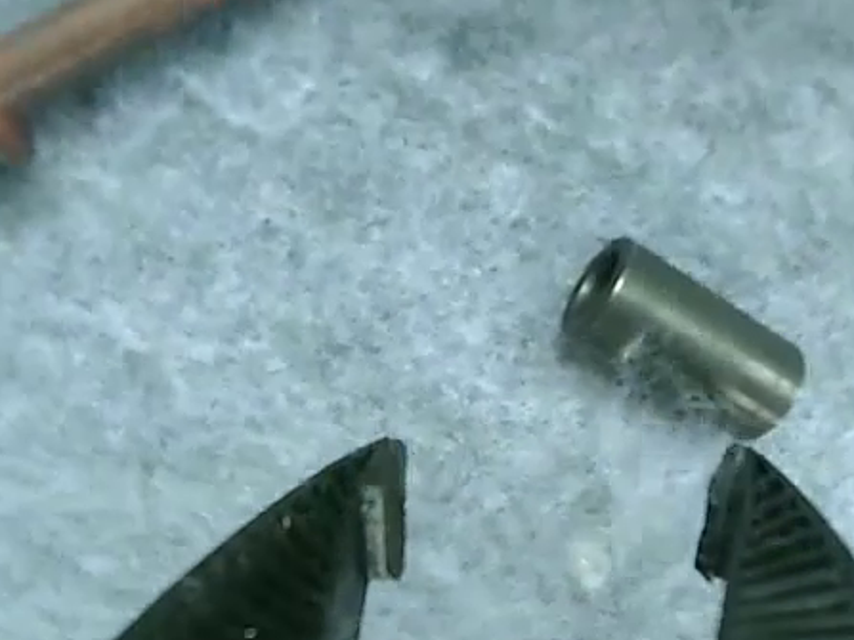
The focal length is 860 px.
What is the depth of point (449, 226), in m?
0.13
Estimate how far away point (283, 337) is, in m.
0.14
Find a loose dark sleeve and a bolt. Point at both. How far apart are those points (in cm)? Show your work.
Loose dark sleeve: pixel (683, 342), depth ≈ 13.0 cm
Bolt: pixel (136, 8), depth ≈ 11.5 cm
Gap across the image ≈ 8.8 cm
Depth gap = 13.0 - 11.5 = 1.5 cm
Total distance = √(gap across the image² + depth gap²) = √(8.8² + 1.5²) = 8.9 cm
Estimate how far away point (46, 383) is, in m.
0.14
